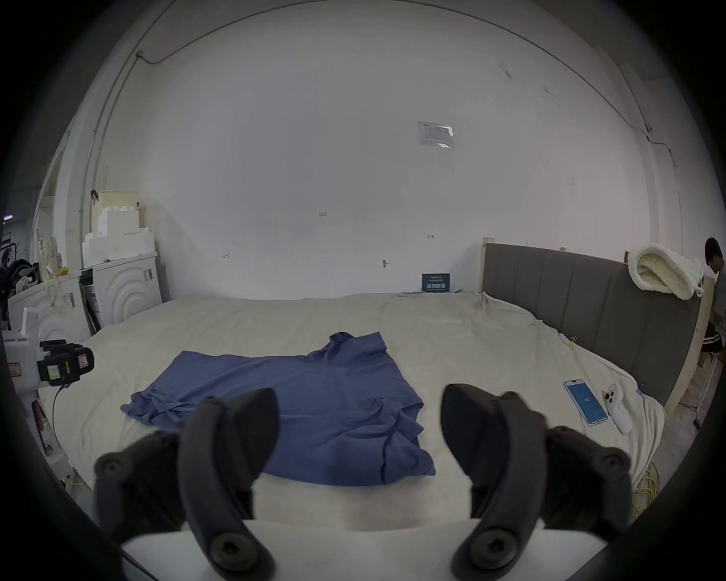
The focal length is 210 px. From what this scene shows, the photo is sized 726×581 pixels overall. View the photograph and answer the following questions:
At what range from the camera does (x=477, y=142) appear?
1013 millimetres

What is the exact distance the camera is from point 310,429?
0.328 meters

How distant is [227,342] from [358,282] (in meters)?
0.775

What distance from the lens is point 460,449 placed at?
76mm

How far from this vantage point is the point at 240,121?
3.119 feet

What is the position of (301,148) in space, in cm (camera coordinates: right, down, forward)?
(-35.7, -82.0, 103.1)

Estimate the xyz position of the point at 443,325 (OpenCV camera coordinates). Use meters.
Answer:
(0.291, 0.123, 0.738)

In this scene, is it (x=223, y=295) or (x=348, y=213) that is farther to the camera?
(x=223, y=295)

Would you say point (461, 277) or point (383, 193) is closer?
point (383, 193)

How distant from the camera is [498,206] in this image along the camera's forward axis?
1.116 meters

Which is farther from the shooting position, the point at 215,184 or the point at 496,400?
the point at 215,184

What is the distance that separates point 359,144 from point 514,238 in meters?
1.132

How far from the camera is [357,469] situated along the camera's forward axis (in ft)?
0.820

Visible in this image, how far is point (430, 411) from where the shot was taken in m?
0.368

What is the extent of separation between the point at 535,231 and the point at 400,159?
104.7 cm

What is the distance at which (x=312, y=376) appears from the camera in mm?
477

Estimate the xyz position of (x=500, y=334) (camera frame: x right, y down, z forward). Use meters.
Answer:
(0.462, 0.144, 0.620)

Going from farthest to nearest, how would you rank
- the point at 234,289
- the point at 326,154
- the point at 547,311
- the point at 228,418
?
the point at 234,289
the point at 326,154
the point at 547,311
the point at 228,418

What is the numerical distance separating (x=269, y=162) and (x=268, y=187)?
0.160m

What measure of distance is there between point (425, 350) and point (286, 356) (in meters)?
0.394

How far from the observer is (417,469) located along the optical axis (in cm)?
23.5

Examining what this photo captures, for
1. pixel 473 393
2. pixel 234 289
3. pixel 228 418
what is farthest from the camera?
pixel 234 289

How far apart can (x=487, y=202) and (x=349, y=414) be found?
52.73 inches
